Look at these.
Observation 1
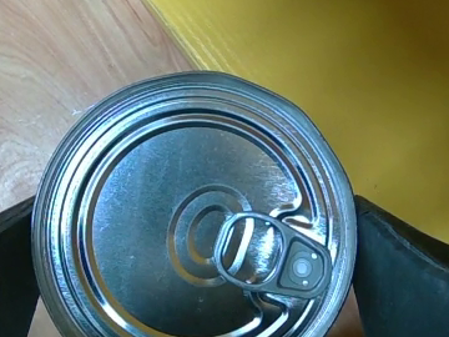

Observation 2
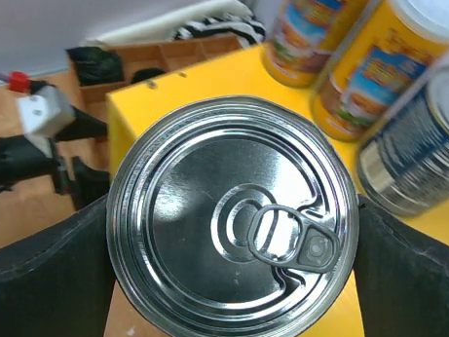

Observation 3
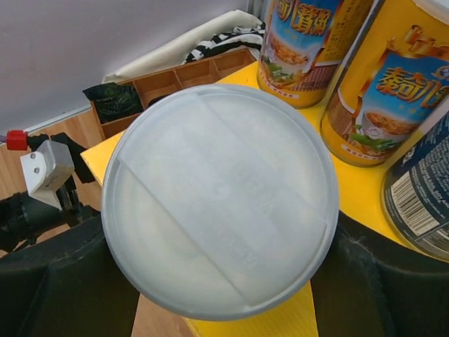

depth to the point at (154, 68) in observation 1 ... 24.2 centimetres
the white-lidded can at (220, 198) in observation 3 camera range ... 9.6 centimetres
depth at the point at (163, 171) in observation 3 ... 9.7 centimetres
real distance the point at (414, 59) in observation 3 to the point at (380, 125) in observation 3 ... 5.4 centimetres
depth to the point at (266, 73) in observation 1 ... 23.6 centimetres
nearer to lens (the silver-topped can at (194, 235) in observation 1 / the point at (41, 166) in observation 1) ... The silver-topped can at (194, 235) in observation 1
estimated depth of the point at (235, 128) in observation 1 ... 11.8 centimetres
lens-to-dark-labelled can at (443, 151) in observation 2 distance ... 25.0 centimetres
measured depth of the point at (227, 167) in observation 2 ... 12.4 centimetres
